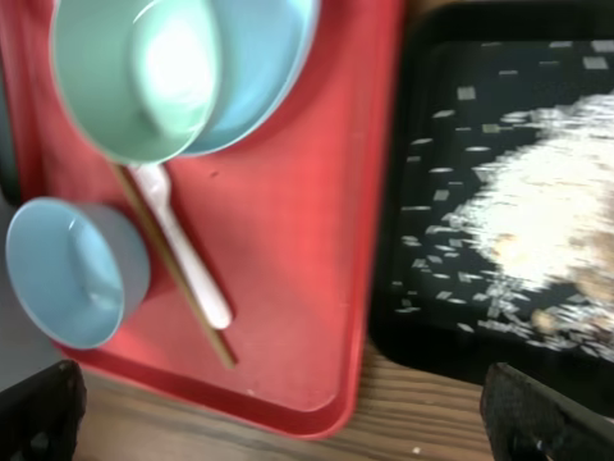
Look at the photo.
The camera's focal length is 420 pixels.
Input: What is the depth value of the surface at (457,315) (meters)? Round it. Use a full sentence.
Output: The distance from the camera to the surface at (457,315) is 0.26 m.
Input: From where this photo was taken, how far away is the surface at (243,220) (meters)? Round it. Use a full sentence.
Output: The surface at (243,220) lies at roughly 0.29 m from the camera.
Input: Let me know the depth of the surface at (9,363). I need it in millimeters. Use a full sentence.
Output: The surface at (9,363) is at a depth of 354 mm.
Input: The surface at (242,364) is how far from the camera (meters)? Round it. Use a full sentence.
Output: The estimated depth of the surface at (242,364) from the camera is 0.33 m.
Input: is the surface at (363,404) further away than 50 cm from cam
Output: no
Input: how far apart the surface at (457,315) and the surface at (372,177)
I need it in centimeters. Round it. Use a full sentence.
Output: A straight line from the surface at (457,315) to the surface at (372,177) would be 10 cm long.
